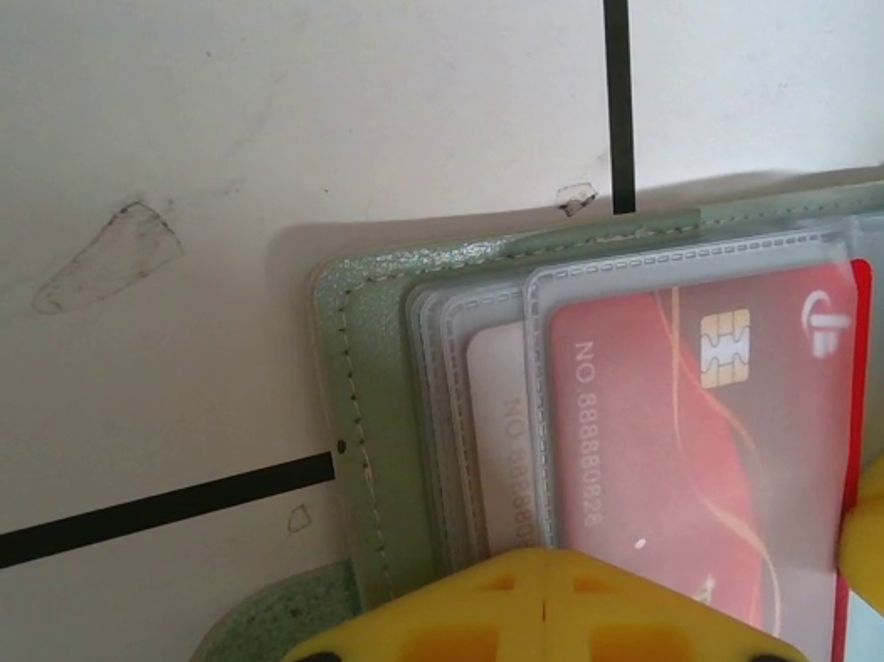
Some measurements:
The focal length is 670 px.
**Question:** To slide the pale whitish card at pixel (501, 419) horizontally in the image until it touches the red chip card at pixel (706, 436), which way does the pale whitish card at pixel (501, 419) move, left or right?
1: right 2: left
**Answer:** 1

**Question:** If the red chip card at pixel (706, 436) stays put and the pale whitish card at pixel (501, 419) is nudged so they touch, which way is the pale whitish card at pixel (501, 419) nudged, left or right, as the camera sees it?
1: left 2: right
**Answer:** 2

